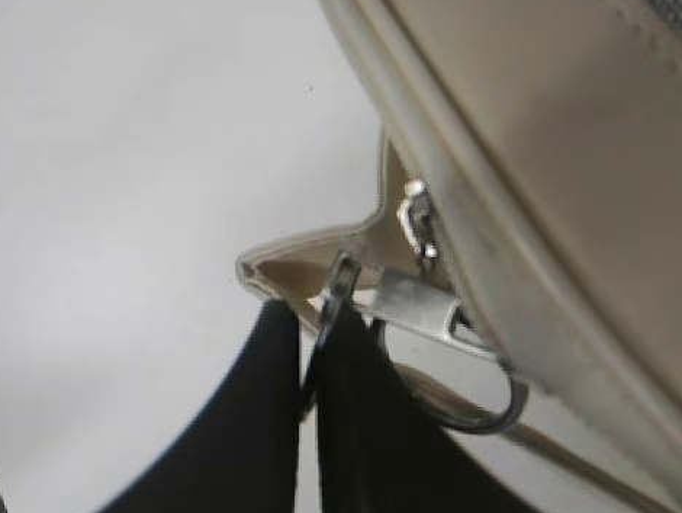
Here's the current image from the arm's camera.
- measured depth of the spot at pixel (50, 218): 10.3 inches
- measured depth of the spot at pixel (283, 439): 3.2 inches
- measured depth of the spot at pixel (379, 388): 3.6 inches
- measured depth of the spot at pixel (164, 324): 9.1 inches
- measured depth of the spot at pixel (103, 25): 11.3 inches
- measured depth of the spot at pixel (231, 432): 3.2 inches
